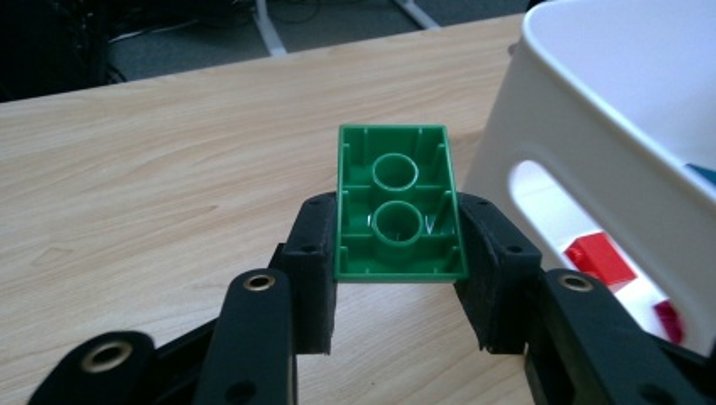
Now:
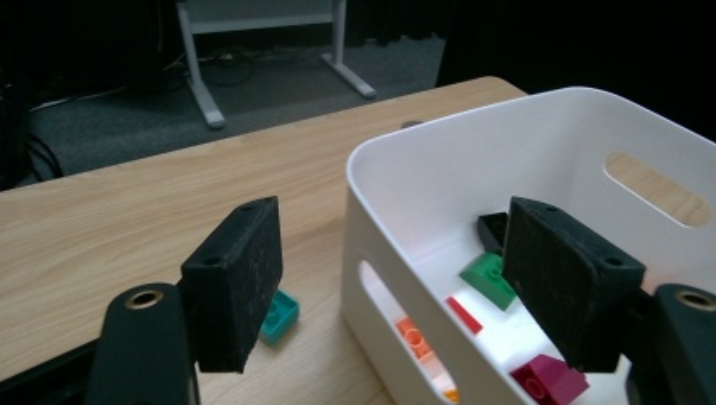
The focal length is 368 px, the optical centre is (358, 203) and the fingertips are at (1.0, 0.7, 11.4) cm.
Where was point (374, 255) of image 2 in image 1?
[549, 146]
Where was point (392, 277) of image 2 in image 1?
[580, 168]
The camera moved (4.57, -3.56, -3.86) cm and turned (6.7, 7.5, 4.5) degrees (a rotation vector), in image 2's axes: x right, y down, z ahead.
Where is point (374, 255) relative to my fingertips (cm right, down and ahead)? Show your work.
Same point in image 1: (549, 146)
Lens distortion: small
Without the rotation = (549, 146) rotated by (-6.7, -7.5, -4.5) degrees = (486, 179)
Parallax in x = 486 - 374 = 112 px
Pixels from centre = 486 - 358 = 128 px
Depth = (focal length * move right - pixels from centre * move ahead) / parallax = (368 * 4.57 - 128 * (-3.86)) / 112 = (1681.76 - (-494.08)) / 112 = 2175.84 / 112 = 19.4 cm
Right of the camera = (x - centre x) * depth / focal length = (374 - 358) * 19.4 / 368 = 0.8 cm
Down from the camera = (y - centre y) * depth / focal length = (255 - 203) * 19.4 / 368 = 2.7 cm
From the fingertips = (right, down, depth) - fingertips = (0.8, 2.7, 19.4) - (1.0, 0.7, 11.4) = (-0.2, 2.0, 8.0) cm
Is that point where the fingertips would close? no
